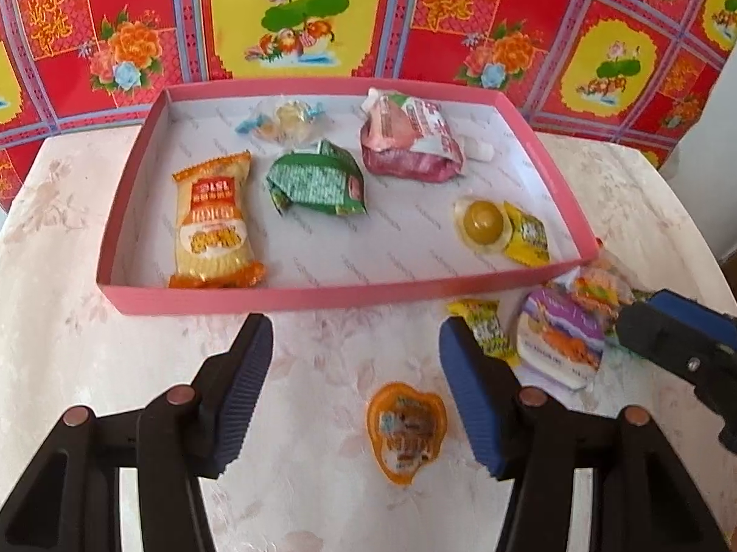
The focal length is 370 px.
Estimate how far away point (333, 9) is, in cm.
22.6
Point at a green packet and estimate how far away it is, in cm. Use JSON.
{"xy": [323, 180], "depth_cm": 20.6}
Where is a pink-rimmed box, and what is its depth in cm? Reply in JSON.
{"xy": [400, 251], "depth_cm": 21.7}
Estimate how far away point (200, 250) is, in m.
0.17
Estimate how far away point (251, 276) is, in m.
0.18
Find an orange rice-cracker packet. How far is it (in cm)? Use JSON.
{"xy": [215, 254], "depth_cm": 17.4}
